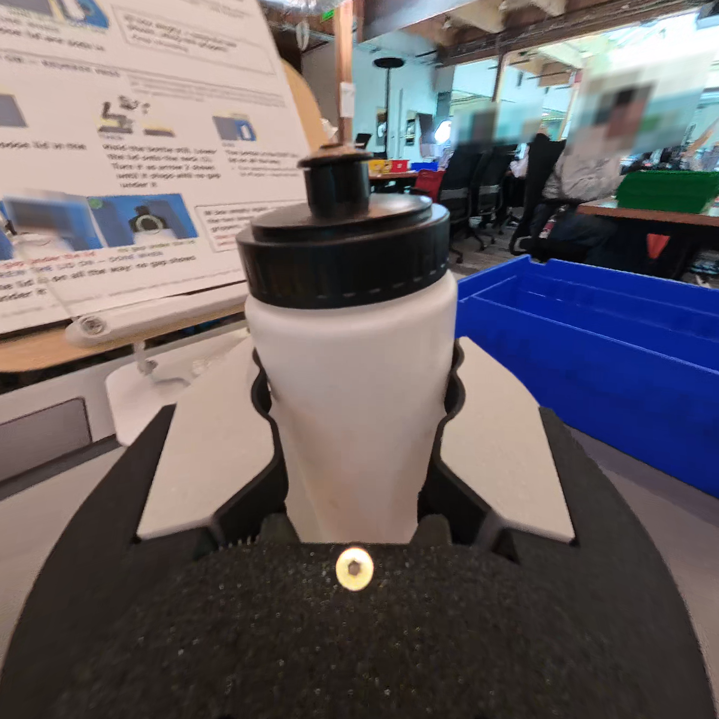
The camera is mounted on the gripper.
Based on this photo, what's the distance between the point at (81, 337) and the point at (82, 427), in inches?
7 in.

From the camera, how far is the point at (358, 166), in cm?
8 cm.

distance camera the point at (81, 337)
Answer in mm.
191 mm.

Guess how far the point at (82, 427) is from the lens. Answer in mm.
302 mm.

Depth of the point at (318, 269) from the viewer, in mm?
68 mm.

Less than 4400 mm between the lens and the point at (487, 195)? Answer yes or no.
Yes.

